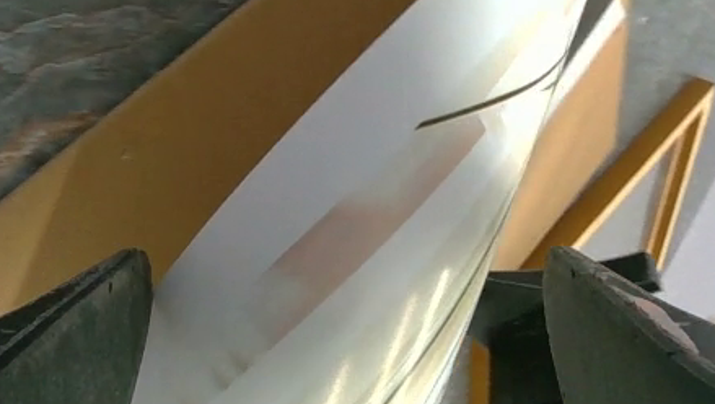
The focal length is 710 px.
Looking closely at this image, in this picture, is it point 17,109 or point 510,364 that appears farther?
point 510,364

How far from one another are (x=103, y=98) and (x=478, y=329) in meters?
0.25

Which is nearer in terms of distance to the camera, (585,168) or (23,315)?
(23,315)

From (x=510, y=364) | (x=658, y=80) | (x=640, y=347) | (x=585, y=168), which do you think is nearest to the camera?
(x=640, y=347)

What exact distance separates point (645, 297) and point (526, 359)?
27.1 cm

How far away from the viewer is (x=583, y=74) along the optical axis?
41.7 centimetres

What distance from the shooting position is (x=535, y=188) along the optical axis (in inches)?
17.15

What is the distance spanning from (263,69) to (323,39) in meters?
0.03

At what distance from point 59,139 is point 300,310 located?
0.281ft

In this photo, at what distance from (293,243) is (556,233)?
0.39 metres

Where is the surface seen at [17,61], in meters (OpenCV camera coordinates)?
(-0.081, -0.033, 0.164)

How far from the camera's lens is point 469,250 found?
0.16 meters

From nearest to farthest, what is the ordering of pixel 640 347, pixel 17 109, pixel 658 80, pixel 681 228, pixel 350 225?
pixel 640 347
pixel 350 225
pixel 17 109
pixel 658 80
pixel 681 228

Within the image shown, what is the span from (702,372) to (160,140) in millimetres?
160

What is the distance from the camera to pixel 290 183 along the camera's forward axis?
5.61 inches

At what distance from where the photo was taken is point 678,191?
2.273ft

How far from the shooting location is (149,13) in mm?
185

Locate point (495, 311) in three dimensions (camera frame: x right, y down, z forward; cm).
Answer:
(7.1, 5.6, 36.4)

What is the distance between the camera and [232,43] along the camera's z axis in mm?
207

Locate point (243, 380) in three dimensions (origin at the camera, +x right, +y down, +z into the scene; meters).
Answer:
(-0.023, 0.036, 0.145)

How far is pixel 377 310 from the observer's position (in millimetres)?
150

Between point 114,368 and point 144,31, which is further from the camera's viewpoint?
point 144,31

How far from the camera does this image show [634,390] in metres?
0.10
